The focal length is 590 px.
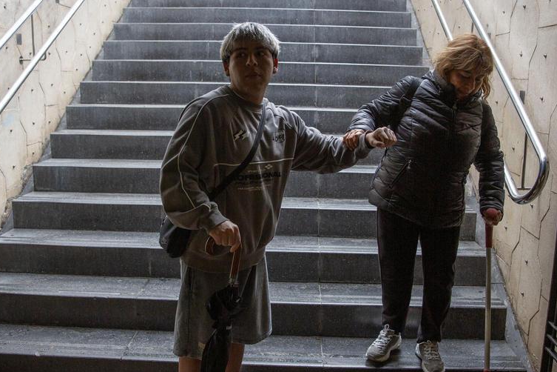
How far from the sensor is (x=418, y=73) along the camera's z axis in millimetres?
4366

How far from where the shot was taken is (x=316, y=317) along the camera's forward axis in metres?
2.86

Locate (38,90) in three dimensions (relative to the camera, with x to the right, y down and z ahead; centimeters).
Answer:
(-156, -62, 382)

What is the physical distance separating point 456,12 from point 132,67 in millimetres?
2414

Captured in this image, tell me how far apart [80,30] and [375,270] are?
290 cm

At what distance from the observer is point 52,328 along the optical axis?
288cm

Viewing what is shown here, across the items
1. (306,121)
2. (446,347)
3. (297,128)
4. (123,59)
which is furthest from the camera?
(123,59)

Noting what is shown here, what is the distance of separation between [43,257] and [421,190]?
2025mm

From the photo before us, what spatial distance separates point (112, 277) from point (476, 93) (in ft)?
6.66

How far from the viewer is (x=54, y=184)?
143 inches

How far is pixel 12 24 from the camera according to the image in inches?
137

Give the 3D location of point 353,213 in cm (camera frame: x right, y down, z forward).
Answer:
(42, 15, 334)

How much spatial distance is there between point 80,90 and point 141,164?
1072 mm

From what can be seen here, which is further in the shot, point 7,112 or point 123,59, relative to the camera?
point 123,59

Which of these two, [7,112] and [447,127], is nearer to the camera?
[447,127]

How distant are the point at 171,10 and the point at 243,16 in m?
0.66

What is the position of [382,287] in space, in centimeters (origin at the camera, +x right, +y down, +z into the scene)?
(45, 44, 256)

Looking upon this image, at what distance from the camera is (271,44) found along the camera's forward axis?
199cm

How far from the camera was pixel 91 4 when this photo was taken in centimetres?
465

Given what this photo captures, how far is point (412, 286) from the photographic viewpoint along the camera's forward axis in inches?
108

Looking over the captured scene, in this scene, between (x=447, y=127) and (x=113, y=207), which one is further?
(x=113, y=207)

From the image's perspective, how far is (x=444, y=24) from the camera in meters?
3.72

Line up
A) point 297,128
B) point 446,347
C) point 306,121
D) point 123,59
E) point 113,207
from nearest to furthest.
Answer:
point 297,128 → point 446,347 → point 113,207 → point 306,121 → point 123,59
